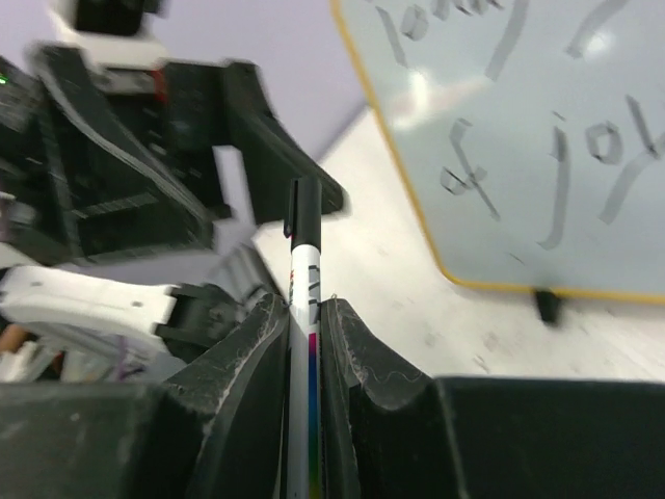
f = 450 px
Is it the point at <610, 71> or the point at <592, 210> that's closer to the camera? The point at <610, 71>
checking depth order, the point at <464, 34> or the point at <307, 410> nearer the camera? The point at <307, 410>
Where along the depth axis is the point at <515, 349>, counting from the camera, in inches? About 14.8 inches
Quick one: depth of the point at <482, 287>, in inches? About 15.9 inches
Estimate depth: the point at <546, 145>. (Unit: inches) About 11.6 inches
